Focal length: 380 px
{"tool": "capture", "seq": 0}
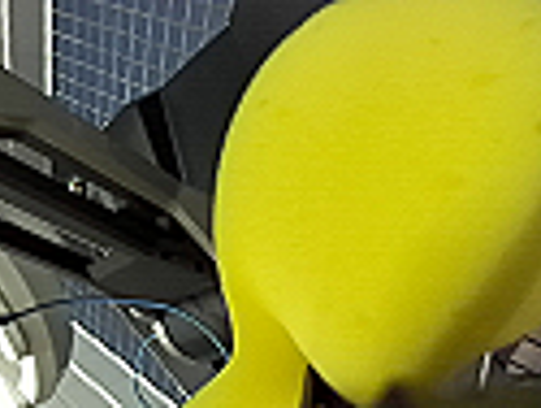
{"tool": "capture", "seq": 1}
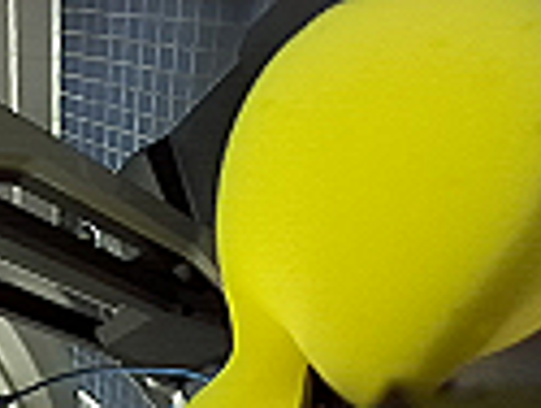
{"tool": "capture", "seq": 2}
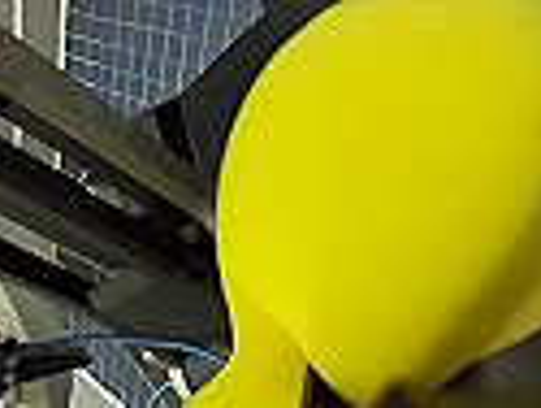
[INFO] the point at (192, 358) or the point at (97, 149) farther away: the point at (192, 358)
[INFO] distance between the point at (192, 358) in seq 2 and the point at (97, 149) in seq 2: 0.192 meters
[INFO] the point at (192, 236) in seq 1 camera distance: 0.280 meters
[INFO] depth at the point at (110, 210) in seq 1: 0.251 meters
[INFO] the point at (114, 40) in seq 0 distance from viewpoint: 0.915 meters
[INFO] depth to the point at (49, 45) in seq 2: 0.996 meters
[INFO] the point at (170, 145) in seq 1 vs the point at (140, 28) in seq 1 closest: the point at (170, 145) in seq 1
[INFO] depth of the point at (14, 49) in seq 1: 0.962 meters
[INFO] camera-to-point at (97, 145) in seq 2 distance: 0.211 meters
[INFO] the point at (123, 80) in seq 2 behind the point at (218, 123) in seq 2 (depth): 0.428 meters
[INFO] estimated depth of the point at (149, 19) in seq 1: 0.831 meters
